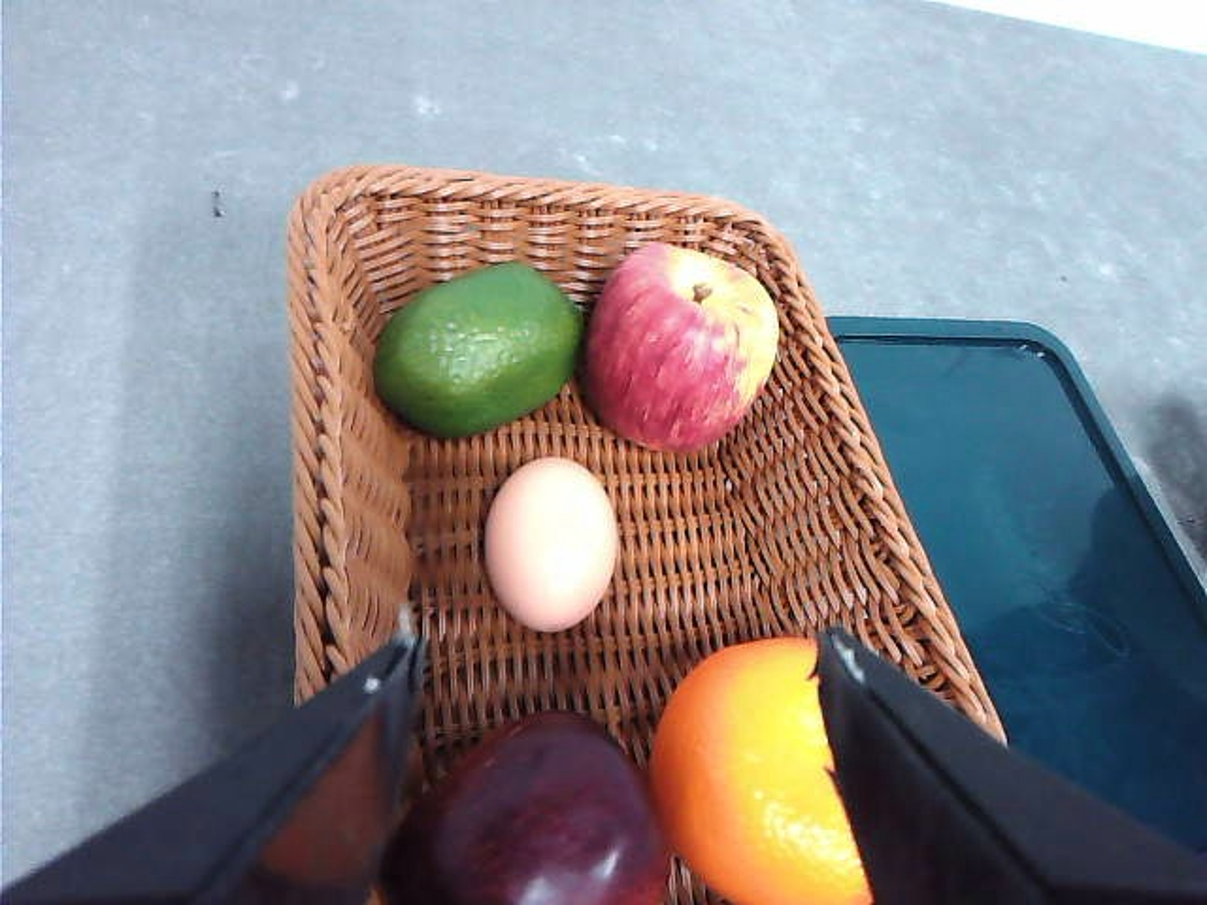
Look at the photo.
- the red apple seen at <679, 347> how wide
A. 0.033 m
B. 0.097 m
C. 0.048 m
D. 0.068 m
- D
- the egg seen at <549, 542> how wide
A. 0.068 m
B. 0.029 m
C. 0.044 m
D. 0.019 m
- C
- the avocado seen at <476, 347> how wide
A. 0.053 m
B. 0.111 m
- A
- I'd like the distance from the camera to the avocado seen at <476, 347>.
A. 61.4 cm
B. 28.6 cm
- B
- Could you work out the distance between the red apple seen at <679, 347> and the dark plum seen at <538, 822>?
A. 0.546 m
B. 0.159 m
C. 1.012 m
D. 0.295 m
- B
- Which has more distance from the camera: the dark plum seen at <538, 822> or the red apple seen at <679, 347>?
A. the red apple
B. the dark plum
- A
